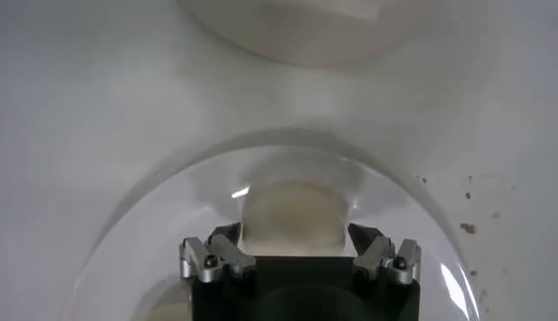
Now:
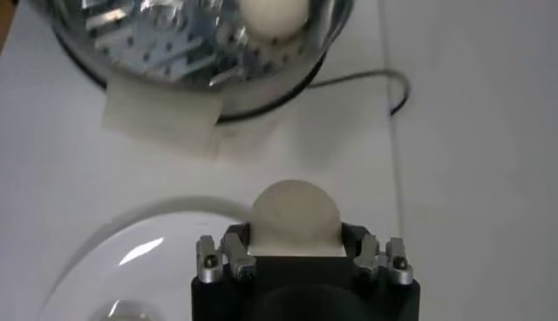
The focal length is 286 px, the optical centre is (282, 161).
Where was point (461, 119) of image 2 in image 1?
out of view
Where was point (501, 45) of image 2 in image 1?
out of view
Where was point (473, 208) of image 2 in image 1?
out of view
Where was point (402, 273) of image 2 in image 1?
on the gripper
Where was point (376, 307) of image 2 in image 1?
on the gripper
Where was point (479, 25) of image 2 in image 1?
out of view
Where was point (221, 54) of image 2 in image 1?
out of view
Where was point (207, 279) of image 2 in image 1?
on the gripper
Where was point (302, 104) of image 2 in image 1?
out of view
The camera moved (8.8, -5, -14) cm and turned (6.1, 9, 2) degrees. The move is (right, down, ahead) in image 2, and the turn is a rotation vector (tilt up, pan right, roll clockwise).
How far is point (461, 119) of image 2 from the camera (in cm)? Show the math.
Same point in image 1: out of view, so can't triangulate
Estimated depth ≈ 54.9 cm
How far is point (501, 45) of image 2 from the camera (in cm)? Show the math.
Same point in image 1: out of view, so can't triangulate
Estimated depth ≈ 63.6 cm
